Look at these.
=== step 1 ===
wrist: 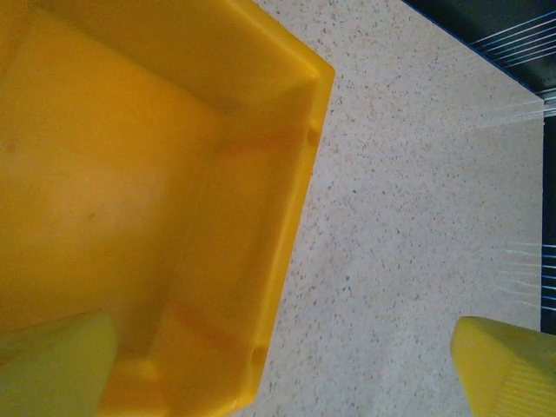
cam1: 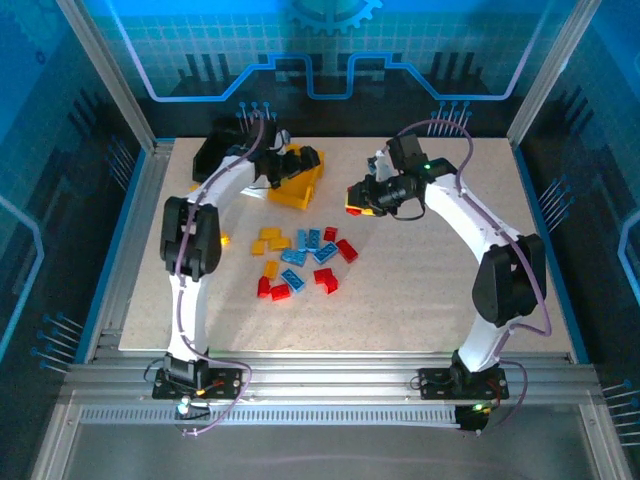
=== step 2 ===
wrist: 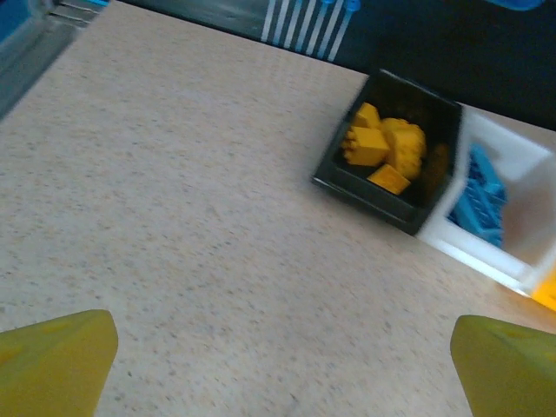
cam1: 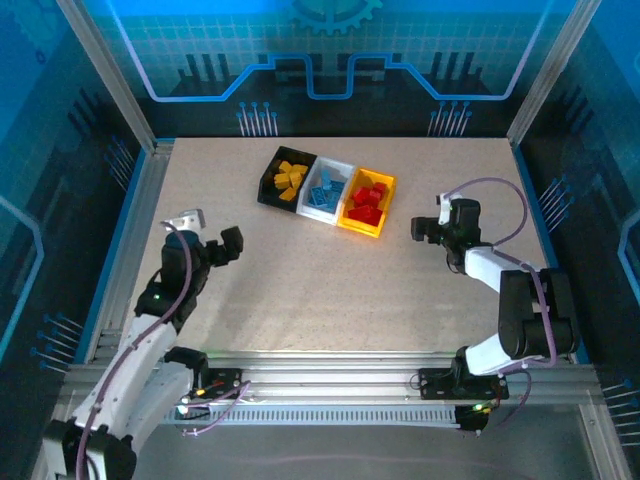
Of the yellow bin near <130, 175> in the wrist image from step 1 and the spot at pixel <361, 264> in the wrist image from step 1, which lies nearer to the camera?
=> yellow bin near <130, 175> in the wrist image from step 1
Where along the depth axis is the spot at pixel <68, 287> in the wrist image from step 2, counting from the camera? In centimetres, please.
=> 25.5
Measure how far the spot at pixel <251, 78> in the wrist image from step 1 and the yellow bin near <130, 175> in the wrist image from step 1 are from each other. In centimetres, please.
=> 7.6
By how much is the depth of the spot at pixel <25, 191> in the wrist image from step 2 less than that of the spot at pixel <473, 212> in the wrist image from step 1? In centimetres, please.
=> 12.0
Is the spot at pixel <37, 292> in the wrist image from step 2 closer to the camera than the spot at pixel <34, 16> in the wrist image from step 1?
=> no
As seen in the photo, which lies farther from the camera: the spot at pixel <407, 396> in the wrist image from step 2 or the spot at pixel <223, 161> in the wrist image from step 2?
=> spot at pixel <223, 161> in the wrist image from step 2
